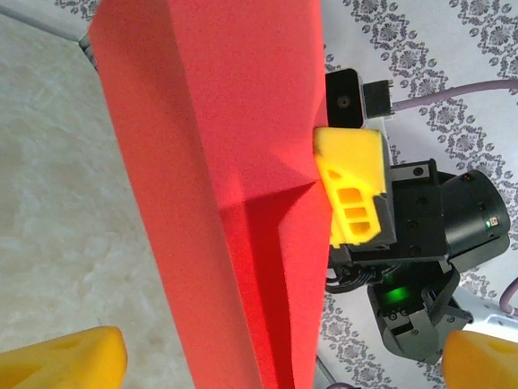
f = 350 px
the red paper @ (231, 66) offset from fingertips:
Left by 0.6 inches / up by 2.6 inches / forward by 1.5 inches
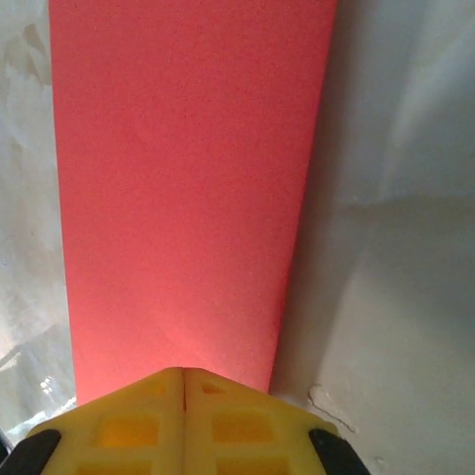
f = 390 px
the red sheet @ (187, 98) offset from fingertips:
Right by 0.0 inches / up by 2.5 inches / forward by 1.1 inches
